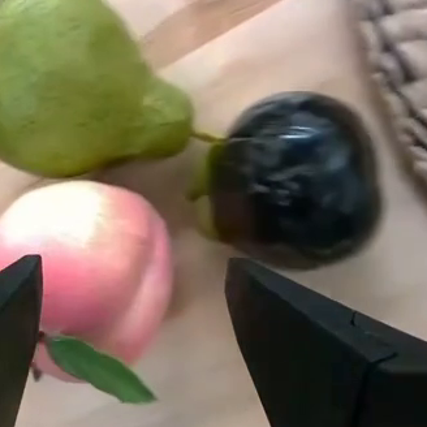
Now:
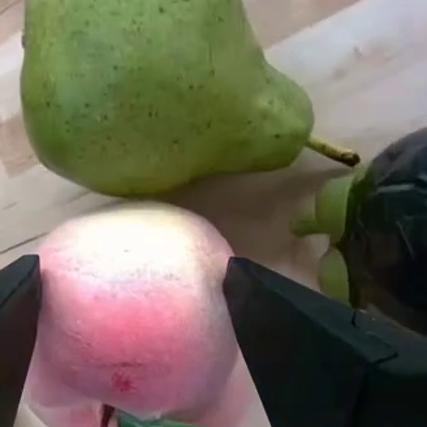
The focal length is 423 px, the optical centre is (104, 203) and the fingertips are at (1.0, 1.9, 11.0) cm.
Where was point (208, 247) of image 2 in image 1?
[122, 208]
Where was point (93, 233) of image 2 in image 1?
[29, 203]
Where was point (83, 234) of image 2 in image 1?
[22, 205]
